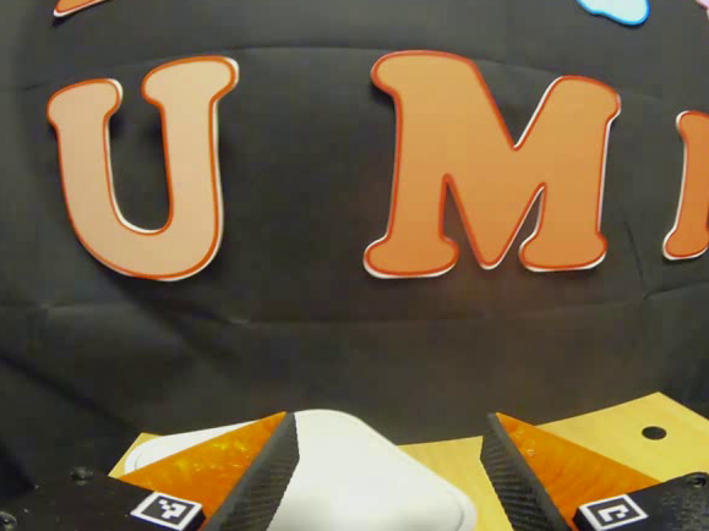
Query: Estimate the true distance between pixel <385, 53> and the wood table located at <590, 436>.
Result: 34.1 in
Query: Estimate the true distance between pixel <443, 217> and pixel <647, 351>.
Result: 22.9 in
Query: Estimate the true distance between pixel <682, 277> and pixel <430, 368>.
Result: 21.3 in
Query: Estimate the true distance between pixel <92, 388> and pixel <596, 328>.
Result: 36.9 in
